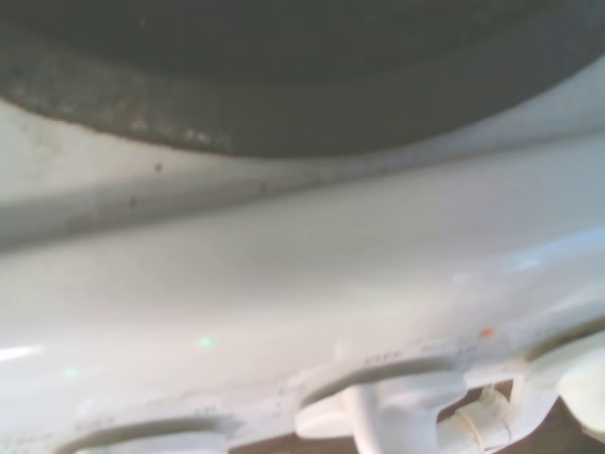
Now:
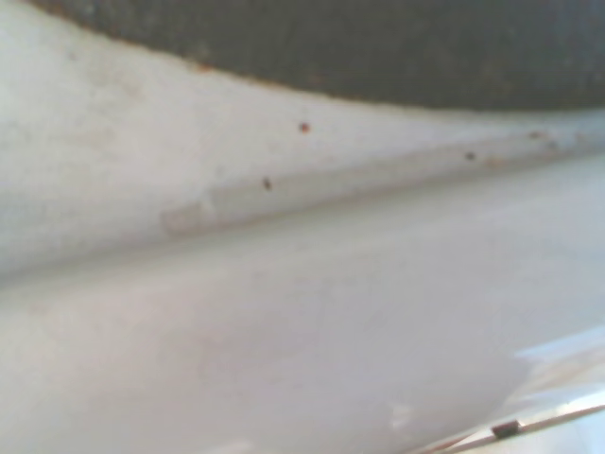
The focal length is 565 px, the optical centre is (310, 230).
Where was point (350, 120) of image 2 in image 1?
[186, 163]
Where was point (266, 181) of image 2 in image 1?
[132, 200]
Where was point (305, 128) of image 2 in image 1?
[158, 168]
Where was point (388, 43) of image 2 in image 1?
[202, 118]
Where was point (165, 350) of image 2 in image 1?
[52, 287]
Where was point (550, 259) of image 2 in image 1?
[286, 247]
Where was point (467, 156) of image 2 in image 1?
[261, 185]
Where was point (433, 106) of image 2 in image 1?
[237, 155]
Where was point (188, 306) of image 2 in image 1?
[66, 265]
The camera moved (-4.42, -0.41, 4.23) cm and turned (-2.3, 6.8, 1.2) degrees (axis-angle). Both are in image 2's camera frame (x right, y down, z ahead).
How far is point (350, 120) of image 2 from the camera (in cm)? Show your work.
In image 1: (186, 163)
Lens distortion: small
Corrected for the turn = (186, 163) rotated by (2.3, -6.8, -1.2) degrees = (111, 141)
Parallax in x = 111 - 350 = -239 px
Pixels from centre = 111 - 310 = -199 px
Depth = (focal length * move right - pixels from centre * move ahead) / parallax = (565 * (-4.42) - (-199) * 4.23) / (-239) = (-2497.3 - (-841.77)) / (-239) = -1655.53 / (-239) = 6.9 cm
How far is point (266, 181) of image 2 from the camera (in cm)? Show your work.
In image 1: (132, 200)
Lens distortion: small
Corrected for the turn = (132, 200) rotated by (2.3, -6.8, -1.2) degrees = (54, 180)
Parallax in x = 54 - 266 = -212 px
Pixels from centre = 54 - 310 = -256 px
Depth = (focal length * move right - pixels from centre * move ahead) / parallax = (565 * (-4.42) - (-256) * 4.23) / (-212) = (-2497.3 - (-1082.88)) / (-212) = -1414.42 / (-212) = 6.7 cm
